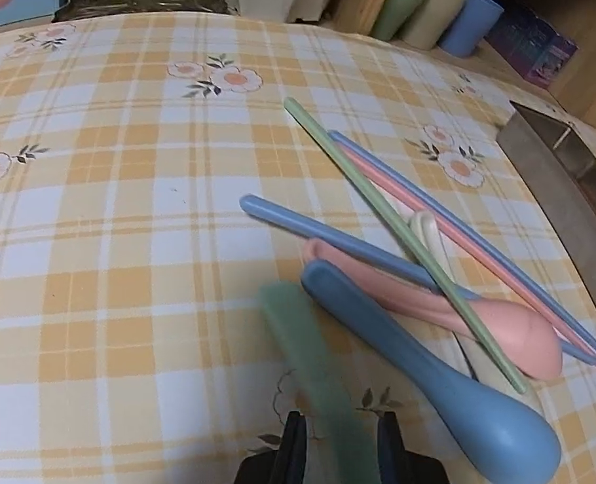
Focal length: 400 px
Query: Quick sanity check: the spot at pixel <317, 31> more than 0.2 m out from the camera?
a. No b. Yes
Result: b
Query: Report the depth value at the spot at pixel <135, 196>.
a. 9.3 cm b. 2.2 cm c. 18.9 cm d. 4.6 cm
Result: c
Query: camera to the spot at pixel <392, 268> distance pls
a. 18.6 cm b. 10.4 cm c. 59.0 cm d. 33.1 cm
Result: a
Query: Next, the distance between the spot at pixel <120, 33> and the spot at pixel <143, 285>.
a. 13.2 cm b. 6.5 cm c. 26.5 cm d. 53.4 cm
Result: c
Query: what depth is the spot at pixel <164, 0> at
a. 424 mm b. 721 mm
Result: a
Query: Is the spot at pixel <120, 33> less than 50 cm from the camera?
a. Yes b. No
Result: a
